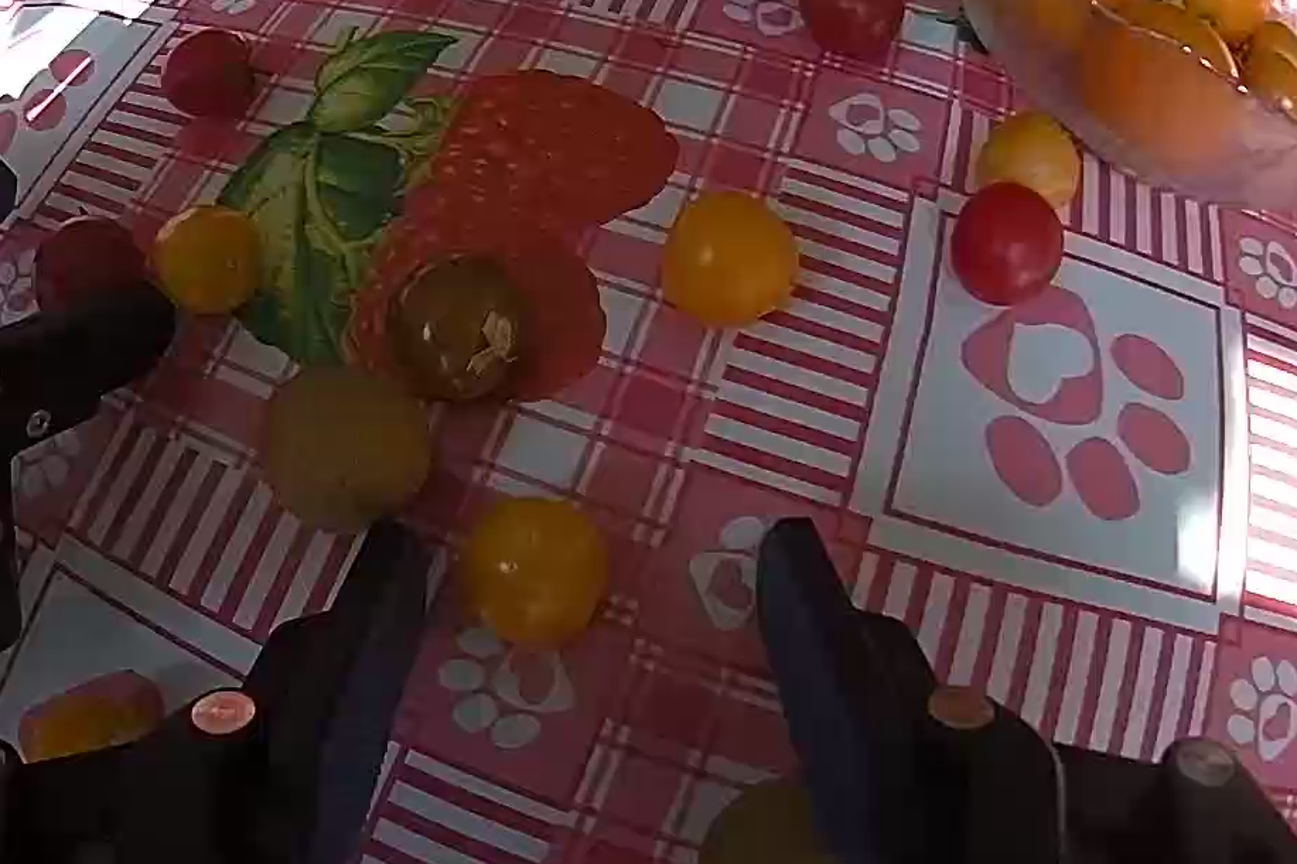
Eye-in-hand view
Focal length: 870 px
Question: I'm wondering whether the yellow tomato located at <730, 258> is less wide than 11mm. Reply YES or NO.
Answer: NO.

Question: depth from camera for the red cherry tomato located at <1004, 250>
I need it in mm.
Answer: 133

